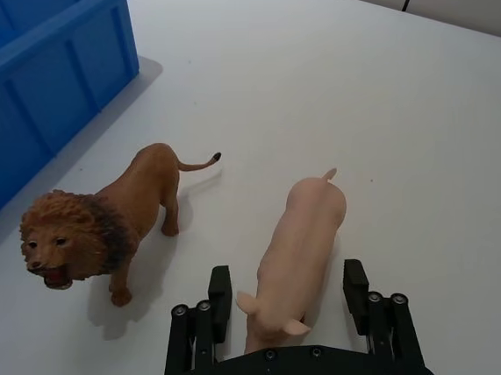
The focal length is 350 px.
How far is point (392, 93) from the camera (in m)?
0.30
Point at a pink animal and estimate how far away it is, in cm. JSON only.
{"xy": [301, 240], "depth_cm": 15.2}
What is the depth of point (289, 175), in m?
0.23
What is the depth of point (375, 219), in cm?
21.5
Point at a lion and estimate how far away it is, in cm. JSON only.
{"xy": [96, 226], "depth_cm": 12.3}
